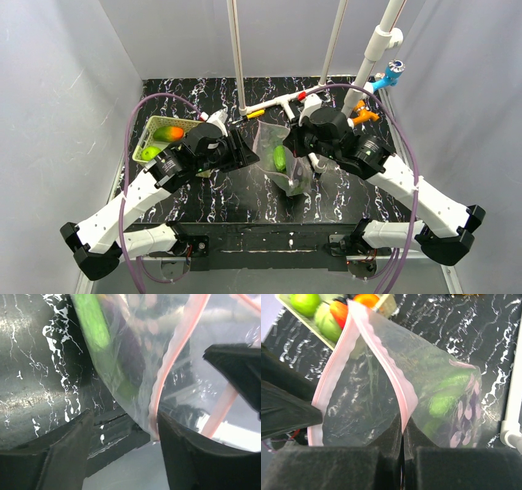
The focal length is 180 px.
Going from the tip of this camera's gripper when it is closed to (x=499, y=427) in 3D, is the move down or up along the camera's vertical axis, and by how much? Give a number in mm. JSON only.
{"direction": "down", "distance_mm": 56}

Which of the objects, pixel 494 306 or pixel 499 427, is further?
pixel 494 306

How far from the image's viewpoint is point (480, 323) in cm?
41.3

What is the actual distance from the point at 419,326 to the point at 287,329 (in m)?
0.443

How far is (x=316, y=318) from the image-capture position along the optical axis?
1.502ft

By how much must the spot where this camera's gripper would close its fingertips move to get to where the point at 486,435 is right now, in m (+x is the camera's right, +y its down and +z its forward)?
(0.200, 0.077, 0.225)

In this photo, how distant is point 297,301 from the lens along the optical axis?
20.02 inches

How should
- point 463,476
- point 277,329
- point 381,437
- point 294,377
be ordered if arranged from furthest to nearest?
point 277,329, point 294,377, point 381,437, point 463,476

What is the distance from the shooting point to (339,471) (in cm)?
3.2

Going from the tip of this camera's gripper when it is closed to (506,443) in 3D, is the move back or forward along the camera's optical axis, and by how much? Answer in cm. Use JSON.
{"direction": "forward", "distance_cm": 17.0}

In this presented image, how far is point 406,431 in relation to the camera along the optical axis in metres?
0.105

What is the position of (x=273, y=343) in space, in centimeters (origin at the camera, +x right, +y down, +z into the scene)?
(-39.4, -16.3, 62.1)

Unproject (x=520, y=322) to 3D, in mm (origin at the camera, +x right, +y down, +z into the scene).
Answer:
(298, -161, 383)

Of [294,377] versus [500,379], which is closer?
[294,377]

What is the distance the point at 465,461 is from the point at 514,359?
44.4cm

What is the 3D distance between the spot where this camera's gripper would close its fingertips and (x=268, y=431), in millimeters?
118

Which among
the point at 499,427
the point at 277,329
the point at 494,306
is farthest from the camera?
the point at 277,329

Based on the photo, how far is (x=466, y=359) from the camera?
41.1 centimetres

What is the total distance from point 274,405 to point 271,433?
0.025 m

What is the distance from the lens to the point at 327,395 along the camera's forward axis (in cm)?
15.8

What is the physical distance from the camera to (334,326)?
0.446 m

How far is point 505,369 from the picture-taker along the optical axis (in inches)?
15.00

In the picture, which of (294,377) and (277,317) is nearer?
(294,377)

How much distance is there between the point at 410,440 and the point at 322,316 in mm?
450

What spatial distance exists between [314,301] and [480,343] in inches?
18.33

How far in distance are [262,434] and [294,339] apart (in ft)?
1.716

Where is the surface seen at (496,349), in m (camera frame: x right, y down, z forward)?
(0.245, -0.099, 0.393)
